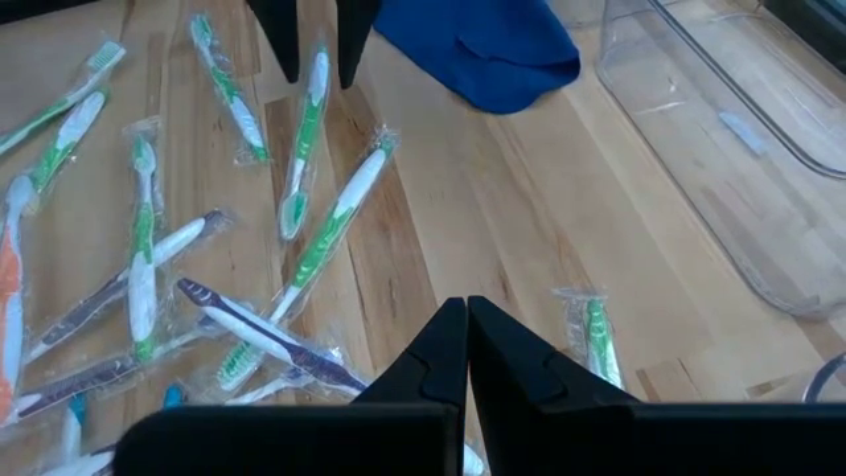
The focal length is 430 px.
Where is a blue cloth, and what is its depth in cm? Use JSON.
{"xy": [492, 45], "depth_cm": 34.0}
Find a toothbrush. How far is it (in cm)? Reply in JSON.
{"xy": [103, 60], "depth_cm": 36.8}
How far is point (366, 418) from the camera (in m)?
0.034
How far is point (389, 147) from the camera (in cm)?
30.3
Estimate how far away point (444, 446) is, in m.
0.035
